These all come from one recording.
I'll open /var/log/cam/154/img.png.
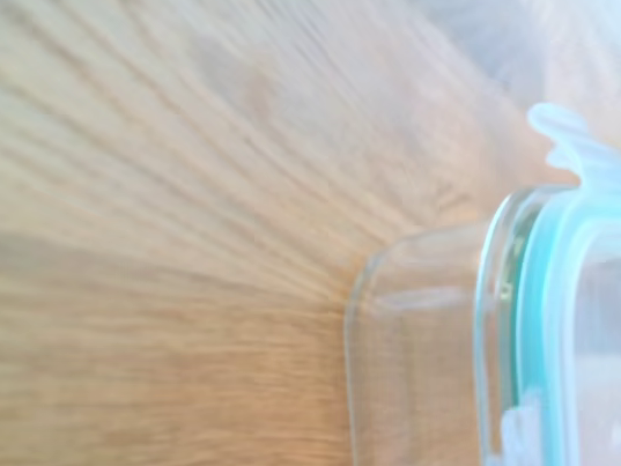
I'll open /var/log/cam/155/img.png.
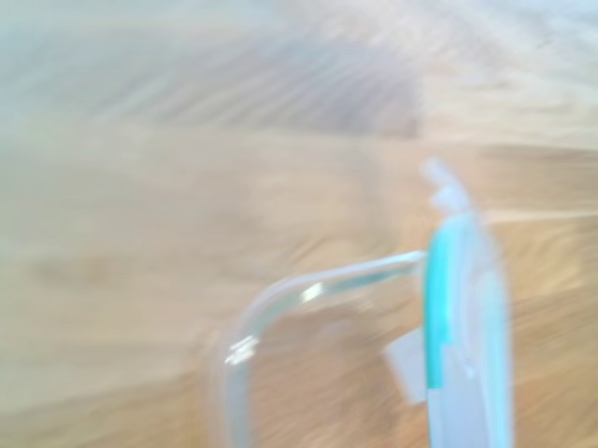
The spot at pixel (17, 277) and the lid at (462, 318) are 239 millimetres apart.
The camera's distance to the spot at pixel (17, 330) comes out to 199 millimetres.
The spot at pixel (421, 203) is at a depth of 326 millimetres.
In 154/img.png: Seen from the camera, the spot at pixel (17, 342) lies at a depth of 115 millimetres.
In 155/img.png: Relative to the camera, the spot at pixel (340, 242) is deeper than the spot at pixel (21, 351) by 88 millimetres.
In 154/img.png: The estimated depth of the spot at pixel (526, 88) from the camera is 309 millimetres.
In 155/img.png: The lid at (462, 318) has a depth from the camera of 333 millimetres.
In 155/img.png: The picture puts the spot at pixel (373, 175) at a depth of 306 millimetres.
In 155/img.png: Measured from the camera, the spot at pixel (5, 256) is 199 millimetres away.
